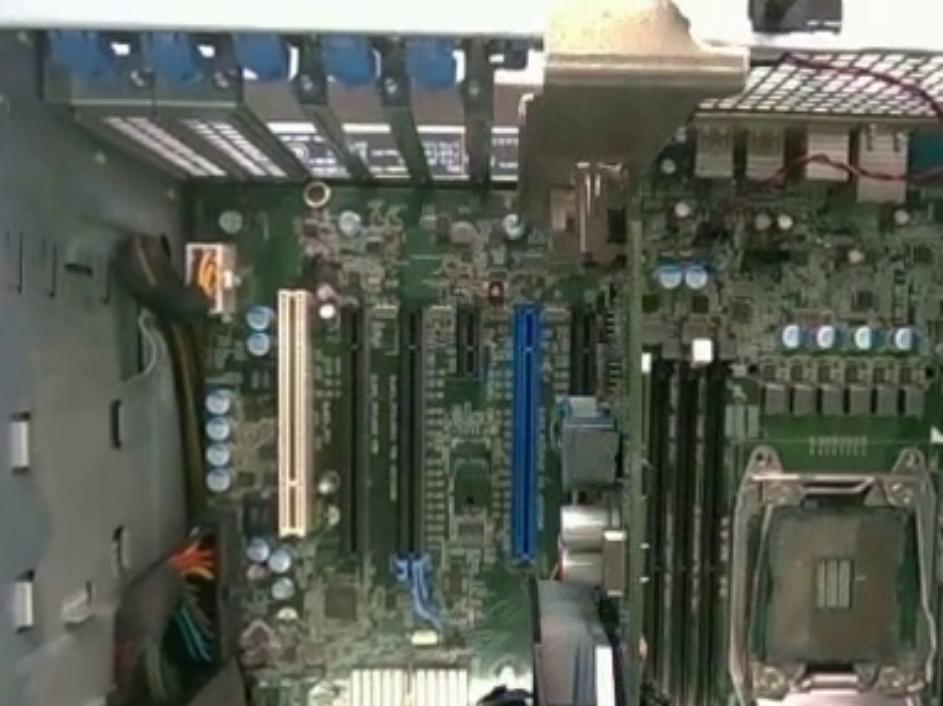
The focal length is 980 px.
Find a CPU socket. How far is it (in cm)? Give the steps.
Position in the image: (833, 551)
Edges: (831, 472), (831, 697)
Size in pixels = 697 - 472 = 225 px
Real size ≈ 8.4 cm
Distance from the camera = focal length * real size / size in pixels = 980 * 8.4 / 225 = 36.6 cm
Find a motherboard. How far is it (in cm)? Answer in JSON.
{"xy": [825, 354], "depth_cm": 35.6}
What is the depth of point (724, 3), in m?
0.199
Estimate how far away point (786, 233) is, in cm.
34.9
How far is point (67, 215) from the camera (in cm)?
25.2
